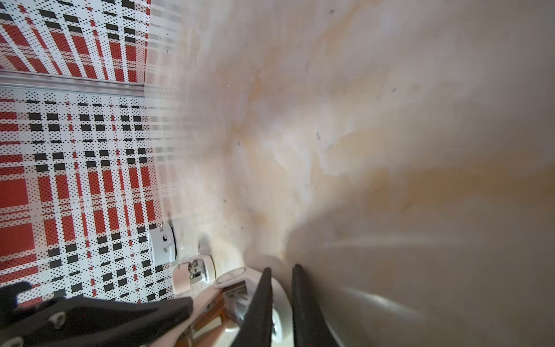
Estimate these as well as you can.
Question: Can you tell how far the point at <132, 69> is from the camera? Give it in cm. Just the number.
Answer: 61.9

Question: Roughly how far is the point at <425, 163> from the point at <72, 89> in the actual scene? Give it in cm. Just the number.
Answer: 91.6

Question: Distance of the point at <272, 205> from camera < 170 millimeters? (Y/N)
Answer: Y

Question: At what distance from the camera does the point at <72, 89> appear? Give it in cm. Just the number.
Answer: 60.7

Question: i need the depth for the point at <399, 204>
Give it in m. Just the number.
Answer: 0.056

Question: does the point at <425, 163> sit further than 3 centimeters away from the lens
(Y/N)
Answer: Y

